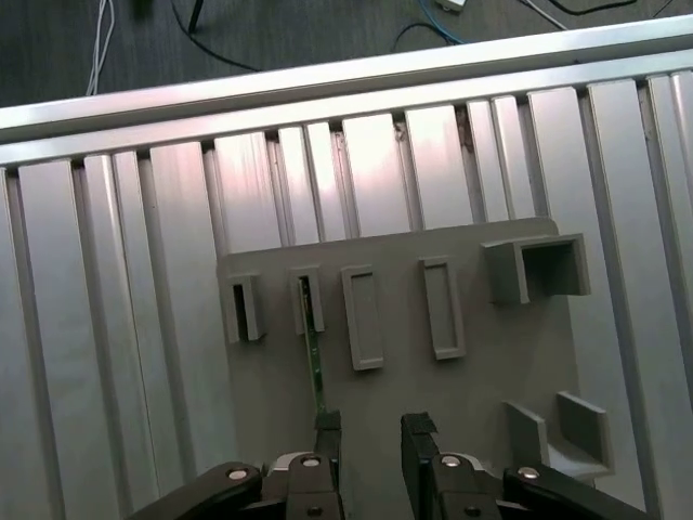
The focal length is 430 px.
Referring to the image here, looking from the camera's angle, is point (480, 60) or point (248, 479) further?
point (480, 60)

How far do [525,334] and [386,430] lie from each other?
0.101 metres

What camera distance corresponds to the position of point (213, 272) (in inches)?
10.24

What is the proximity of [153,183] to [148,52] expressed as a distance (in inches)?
41.49

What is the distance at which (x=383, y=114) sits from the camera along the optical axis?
26.7 centimetres

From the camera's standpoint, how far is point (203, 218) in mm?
262

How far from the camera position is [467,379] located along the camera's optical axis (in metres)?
0.255

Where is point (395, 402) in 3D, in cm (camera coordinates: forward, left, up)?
(25.2, -3.0, -8.0)

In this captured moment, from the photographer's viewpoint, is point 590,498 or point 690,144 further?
point 690,144

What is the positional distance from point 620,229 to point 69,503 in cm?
37.6

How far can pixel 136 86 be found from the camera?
1100 millimetres

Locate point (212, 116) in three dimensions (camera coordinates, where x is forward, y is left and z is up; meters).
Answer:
(0.264, 0.081, 0.092)

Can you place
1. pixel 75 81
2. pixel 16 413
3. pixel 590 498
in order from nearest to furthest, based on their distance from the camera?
pixel 590 498, pixel 16 413, pixel 75 81

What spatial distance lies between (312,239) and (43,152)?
0.566ft

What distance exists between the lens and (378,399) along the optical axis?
252 millimetres

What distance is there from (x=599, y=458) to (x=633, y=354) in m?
0.080

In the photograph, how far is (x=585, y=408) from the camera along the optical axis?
0.230 meters

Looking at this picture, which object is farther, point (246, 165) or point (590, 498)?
point (246, 165)

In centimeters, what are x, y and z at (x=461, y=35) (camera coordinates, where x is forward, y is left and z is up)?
(112.5, -31.0, 61.1)

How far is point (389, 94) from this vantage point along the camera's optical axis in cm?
26.7

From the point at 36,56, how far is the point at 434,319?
1.345m

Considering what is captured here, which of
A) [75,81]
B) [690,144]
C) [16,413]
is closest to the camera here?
[16,413]

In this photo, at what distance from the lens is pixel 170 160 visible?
0.263 meters
